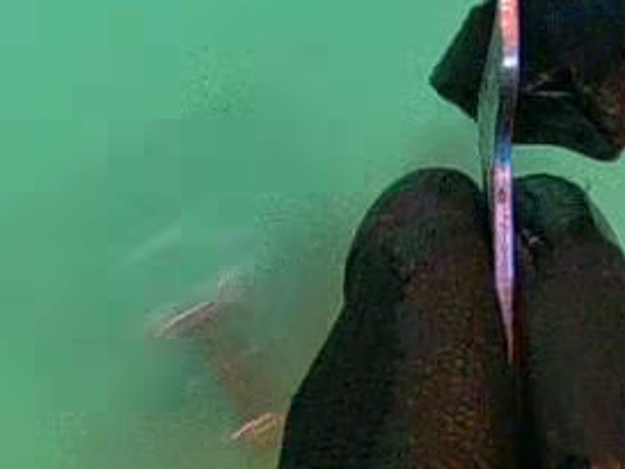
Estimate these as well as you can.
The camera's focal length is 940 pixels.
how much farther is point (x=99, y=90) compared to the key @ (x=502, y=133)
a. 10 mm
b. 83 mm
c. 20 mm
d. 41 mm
d. 41 mm
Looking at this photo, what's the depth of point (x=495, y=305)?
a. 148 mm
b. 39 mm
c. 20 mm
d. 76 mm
d. 76 mm
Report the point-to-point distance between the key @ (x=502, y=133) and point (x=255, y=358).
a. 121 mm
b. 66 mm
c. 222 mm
b. 66 mm
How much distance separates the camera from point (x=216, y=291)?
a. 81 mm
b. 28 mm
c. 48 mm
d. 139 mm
d. 139 mm
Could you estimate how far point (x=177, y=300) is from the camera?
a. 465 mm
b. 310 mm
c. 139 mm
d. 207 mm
c. 139 mm
